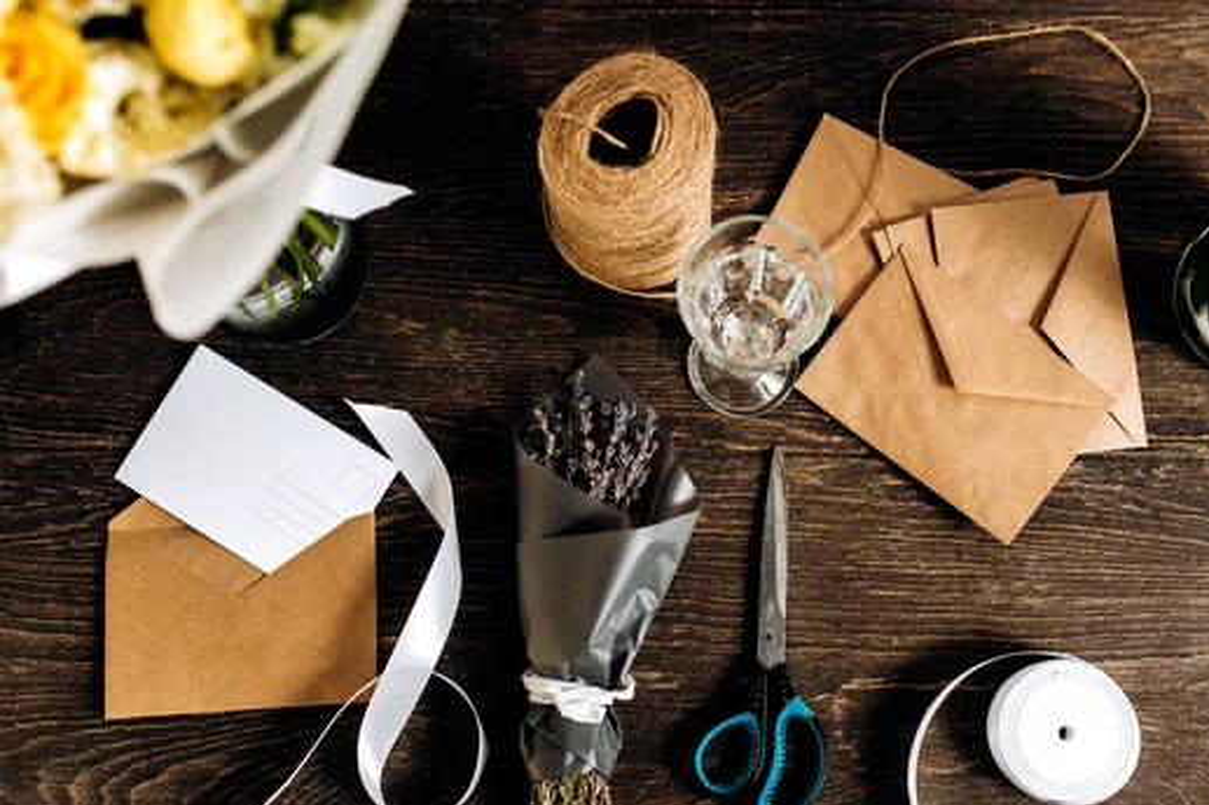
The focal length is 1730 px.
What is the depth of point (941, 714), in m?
0.970
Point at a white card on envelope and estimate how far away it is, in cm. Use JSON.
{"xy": [251, 464], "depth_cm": 98.1}
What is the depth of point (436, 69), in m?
0.990
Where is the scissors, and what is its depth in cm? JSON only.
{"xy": [768, 700], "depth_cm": 95.8}
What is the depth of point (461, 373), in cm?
98.6
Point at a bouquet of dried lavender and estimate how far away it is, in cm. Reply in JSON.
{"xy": [590, 579], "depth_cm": 92.6}
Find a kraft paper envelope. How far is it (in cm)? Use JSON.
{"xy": [955, 394], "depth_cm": 97.1}
